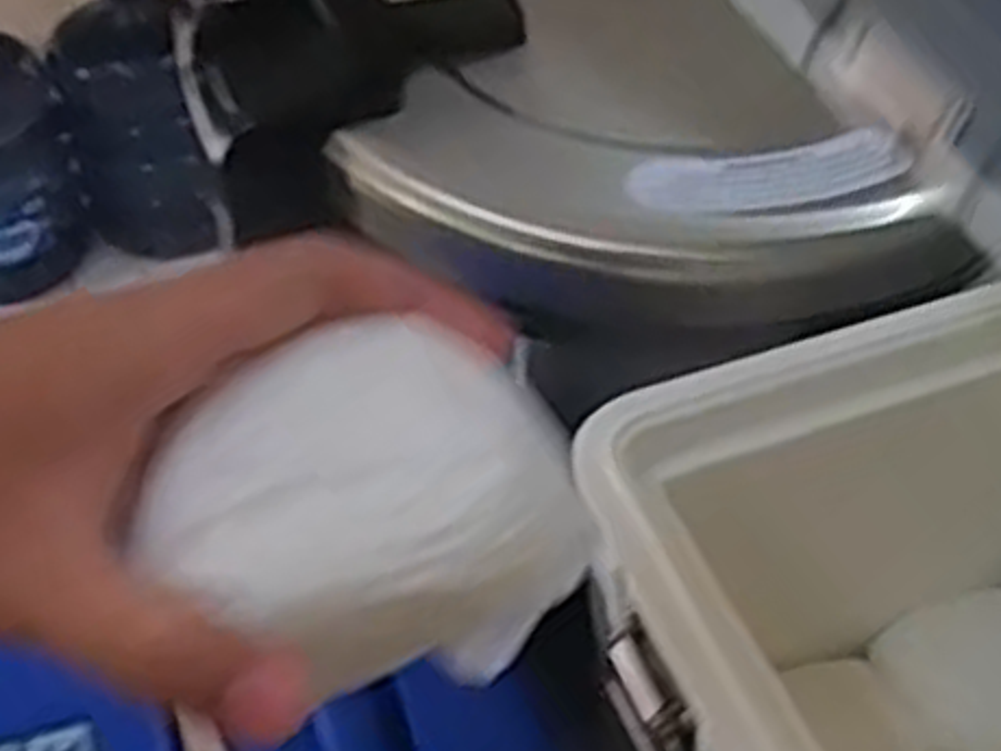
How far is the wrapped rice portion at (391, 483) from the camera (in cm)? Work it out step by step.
Edges: (186, 405), (521, 646)
True size ≈ 8.9 cm
Apparent size = √((521 − 186)² + (646 − 405)²) = 413 px
Focal length ≈ 1440 px
Depth = focal length × true size / apparent size = 1440 × 8.9 / 413 = 31.0 cm
